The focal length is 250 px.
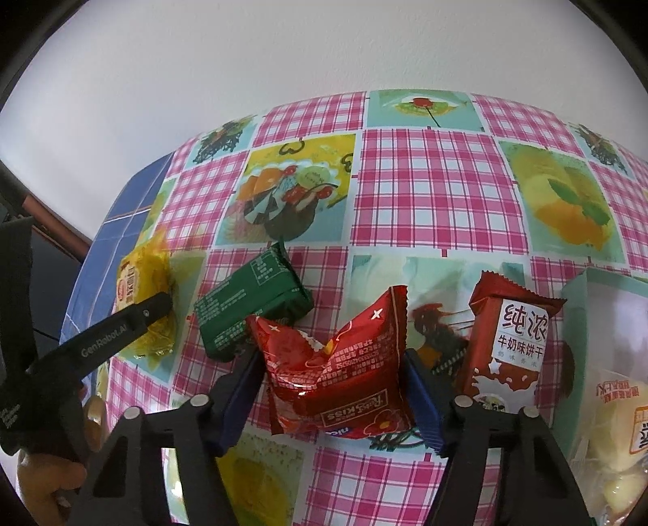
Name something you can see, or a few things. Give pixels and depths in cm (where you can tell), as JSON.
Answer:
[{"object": "pale green box", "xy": [608, 364]}, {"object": "green packet", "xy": [251, 304], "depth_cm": 13.7}, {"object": "red-brown milk biscuit packet", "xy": [510, 340], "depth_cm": 9.1}, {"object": "crumpled red snack packet", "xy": [340, 364], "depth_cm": 9.3}]

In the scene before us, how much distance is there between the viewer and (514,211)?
13.2cm

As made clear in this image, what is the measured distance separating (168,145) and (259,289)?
0.426 metres

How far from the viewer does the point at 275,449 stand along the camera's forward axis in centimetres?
12.3

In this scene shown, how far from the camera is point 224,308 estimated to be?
0.461 ft

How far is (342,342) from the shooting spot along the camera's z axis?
95 mm

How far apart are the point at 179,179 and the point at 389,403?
0.346 meters

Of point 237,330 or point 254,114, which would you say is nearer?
point 237,330

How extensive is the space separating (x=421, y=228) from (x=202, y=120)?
14.29 inches

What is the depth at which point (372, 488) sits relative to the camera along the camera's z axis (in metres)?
0.100

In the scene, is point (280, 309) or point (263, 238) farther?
point (263, 238)

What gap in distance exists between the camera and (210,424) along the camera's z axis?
64 mm

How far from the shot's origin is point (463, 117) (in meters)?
0.174

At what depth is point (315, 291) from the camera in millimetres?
157

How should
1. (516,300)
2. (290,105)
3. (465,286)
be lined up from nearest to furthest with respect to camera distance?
(516,300) → (465,286) → (290,105)

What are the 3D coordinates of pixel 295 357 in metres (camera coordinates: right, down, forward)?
(-0.014, 0.030, 0.100)

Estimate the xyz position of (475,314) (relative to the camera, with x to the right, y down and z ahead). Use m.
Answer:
(0.077, 0.015, 0.113)

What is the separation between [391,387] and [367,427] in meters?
0.022
